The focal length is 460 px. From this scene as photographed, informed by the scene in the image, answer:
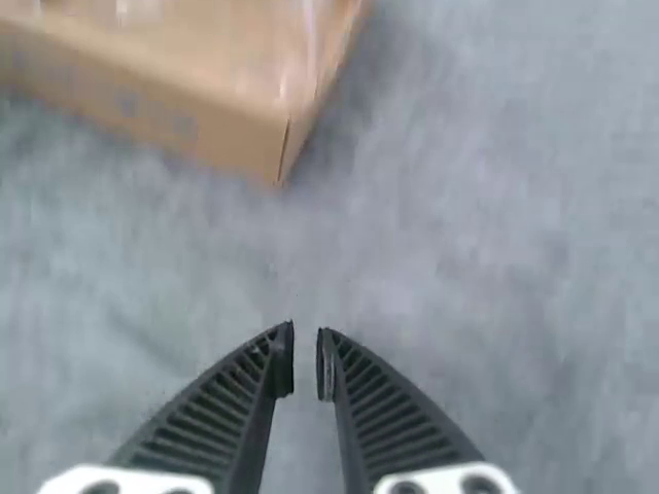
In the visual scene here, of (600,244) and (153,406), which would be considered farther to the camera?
(600,244)

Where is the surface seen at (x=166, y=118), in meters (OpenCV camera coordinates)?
(-0.068, -0.051, 0.182)

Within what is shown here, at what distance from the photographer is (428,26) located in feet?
0.842

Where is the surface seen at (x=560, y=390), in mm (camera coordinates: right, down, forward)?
(83, 53, 175)

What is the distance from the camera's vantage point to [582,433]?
0.169 metres

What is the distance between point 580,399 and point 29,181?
22.3cm

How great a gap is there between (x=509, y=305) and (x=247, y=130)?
12.3cm

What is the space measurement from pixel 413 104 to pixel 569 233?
0.309 ft

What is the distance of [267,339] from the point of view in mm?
120

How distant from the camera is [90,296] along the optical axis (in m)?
0.161

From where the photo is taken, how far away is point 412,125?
0.726ft

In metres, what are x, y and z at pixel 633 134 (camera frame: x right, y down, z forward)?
(0.156, -0.060, 0.247)

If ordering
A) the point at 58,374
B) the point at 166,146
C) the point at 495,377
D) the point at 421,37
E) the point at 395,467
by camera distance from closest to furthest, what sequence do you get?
the point at 395,467, the point at 58,374, the point at 495,377, the point at 166,146, the point at 421,37

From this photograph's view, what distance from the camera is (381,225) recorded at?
0.193 meters

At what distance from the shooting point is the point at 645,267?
0.207 m

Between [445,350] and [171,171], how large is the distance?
129 millimetres

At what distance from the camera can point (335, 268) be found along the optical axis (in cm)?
18.1

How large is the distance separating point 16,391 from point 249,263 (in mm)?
83

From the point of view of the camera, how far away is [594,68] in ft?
0.875

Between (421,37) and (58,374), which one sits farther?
(421,37)

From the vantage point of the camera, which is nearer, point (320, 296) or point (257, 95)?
point (257, 95)

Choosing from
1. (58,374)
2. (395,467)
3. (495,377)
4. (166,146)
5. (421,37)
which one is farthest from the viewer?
(421,37)

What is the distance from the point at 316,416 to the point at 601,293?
131 mm
